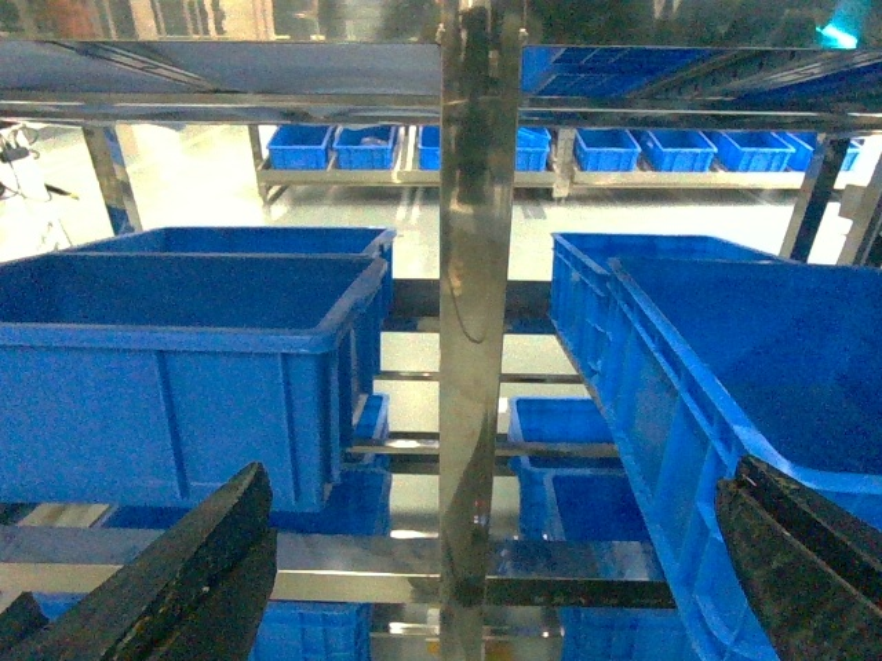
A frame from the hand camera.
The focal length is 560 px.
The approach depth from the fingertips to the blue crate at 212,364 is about 29 centimetres.
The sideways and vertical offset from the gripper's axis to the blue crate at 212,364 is 20 centimetres to the left and 17 centimetres down.
